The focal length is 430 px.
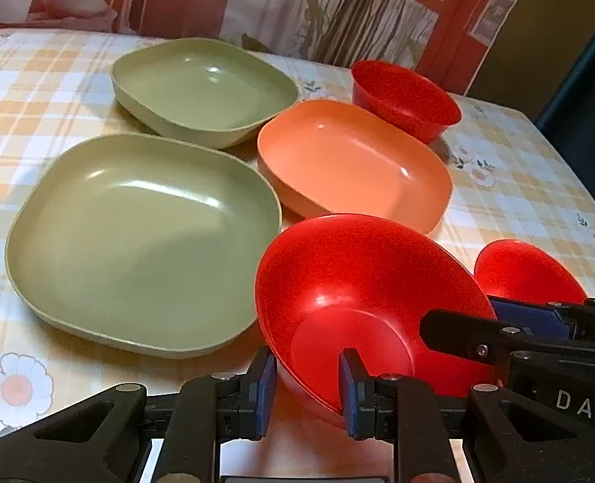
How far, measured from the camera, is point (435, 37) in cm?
56.3

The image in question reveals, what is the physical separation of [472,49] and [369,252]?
20.76 inches

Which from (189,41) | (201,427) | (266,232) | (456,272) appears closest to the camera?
(201,427)

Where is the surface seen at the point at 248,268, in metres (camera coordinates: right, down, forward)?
(-0.029, 0.016, 0.252)

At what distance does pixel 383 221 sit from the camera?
215 mm

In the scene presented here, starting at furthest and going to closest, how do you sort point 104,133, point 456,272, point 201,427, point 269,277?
point 104,133 → point 456,272 → point 269,277 → point 201,427

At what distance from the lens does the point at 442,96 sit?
422 mm

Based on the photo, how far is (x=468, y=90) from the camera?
2.081ft

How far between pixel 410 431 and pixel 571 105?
844 millimetres

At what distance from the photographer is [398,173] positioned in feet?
1.211

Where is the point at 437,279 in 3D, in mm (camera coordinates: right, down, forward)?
(70, 19, 209)

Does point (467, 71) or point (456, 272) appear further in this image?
point (467, 71)

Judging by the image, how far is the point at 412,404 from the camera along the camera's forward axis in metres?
0.088

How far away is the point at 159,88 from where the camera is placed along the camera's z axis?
0.356 m

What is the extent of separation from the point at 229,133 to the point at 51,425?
257mm

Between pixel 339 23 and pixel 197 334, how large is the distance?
497mm

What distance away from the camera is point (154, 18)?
51.6cm

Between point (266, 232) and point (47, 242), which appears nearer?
point (47, 242)

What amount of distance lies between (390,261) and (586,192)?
1.544 feet

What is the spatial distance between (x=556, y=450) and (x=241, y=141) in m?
0.318

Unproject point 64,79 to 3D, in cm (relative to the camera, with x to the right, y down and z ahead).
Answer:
(-21.9, -15.4, 34.4)

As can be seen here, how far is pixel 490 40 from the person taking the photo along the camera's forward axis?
57.0cm
